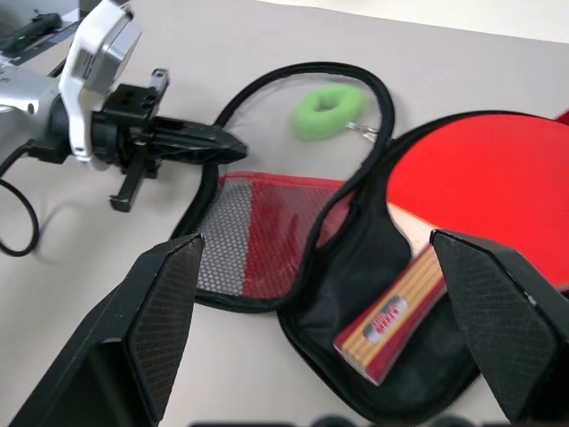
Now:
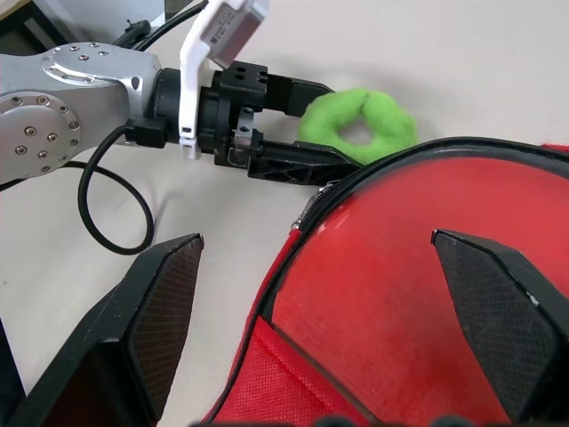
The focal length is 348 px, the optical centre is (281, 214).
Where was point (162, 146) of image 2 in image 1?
[61, 162]
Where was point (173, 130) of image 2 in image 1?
[68, 149]
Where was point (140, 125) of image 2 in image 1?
[37, 146]
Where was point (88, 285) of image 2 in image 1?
out of view
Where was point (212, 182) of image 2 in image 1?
[105, 191]
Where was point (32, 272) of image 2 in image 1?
out of view
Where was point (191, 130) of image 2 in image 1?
[83, 149]
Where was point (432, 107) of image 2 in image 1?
[279, 143]
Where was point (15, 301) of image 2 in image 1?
out of view
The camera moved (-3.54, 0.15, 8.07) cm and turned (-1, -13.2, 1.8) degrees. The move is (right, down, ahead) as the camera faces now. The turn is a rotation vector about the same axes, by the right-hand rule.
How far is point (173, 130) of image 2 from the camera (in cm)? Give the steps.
In image 1: (68, 149)
Lens distortion: small
With the camera's turn undone = (68, 149) rotated by (1, 13.2, -1.8) degrees = (164, 155)
Shift in y = 155 - 130 = 25 px
Pixels from centre = 155 - 214 = -59 px
Depth = (focal length * move down - pixels from centre * move ahead) / shift = (348 * 0.15 - (-59) * 8.07) / 25 = (52.2 - (-476.13)) / 25 = 528.33 / 25 = 21.1 cm
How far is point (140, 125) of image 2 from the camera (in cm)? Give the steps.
In image 1: (37, 146)
Lens distortion: too large to triangulate
Depth ≈ 20.4 cm
